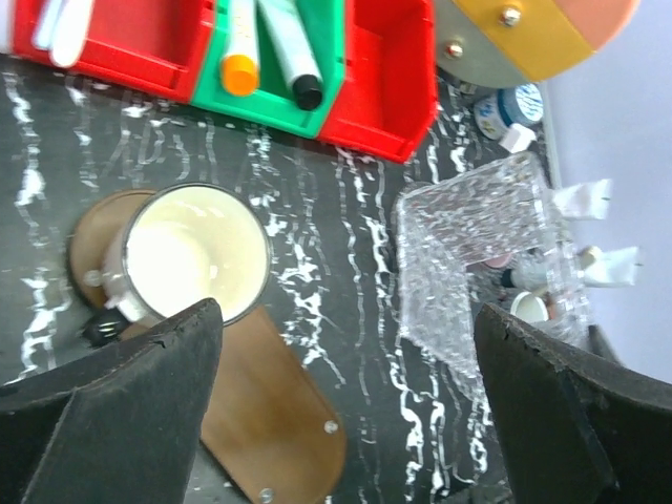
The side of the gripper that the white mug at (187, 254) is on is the left.
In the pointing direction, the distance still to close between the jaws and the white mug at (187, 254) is 0.09 m.
